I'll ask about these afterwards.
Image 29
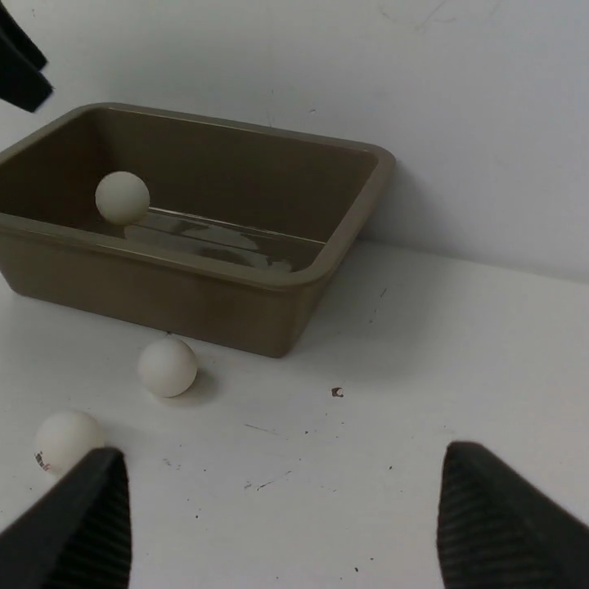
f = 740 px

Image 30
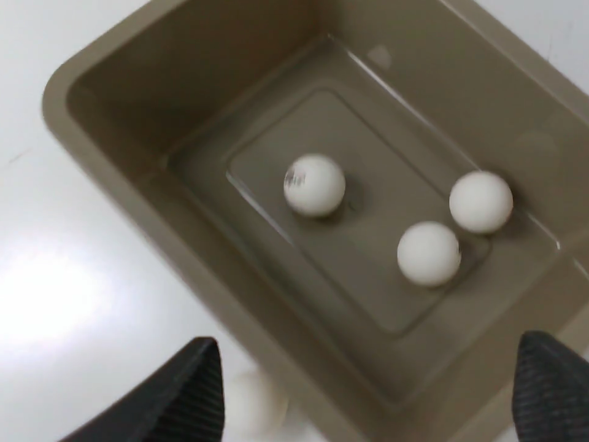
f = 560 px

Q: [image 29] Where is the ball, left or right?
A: left
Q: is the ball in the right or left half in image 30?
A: right
